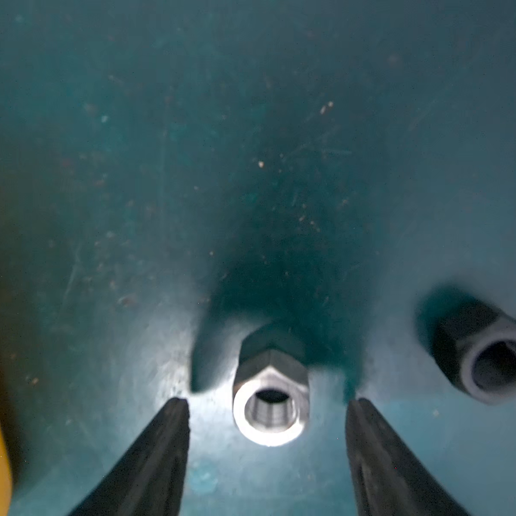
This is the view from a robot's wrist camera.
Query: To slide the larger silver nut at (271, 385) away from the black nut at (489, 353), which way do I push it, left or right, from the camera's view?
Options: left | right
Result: left
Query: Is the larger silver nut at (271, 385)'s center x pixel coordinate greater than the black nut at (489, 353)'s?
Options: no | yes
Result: no
